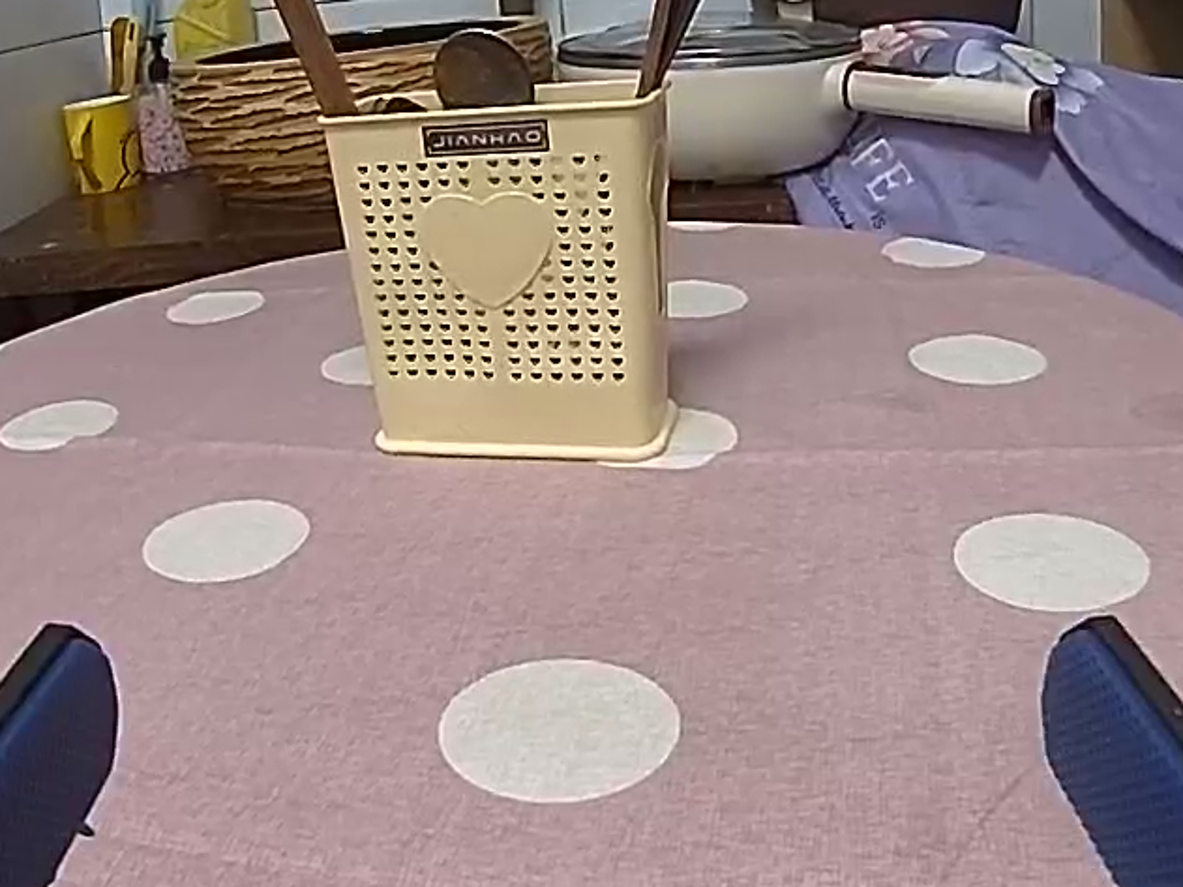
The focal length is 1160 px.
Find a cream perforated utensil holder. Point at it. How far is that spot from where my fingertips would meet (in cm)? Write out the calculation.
Where the fingertips would meet: pixel (584, 611), depth: about 12.9 cm
Cream perforated utensil holder: pixel (499, 229), depth: about 47.3 cm
Forward = object depth - fingertip depth = 47.3 - 12.9 = 34.4 cm
Right of the fingertips: about -3.2 cm
Down from the fingertips: about -6.2 cm
Total distance = sqrt(forward^2 + right^2 + down^2) = sqrt(34.4^2 + (-3.2)^2 + (-6.2)^2) = 35.1 cm
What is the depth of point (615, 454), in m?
0.49
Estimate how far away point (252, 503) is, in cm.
47.7
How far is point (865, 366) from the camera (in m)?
0.57
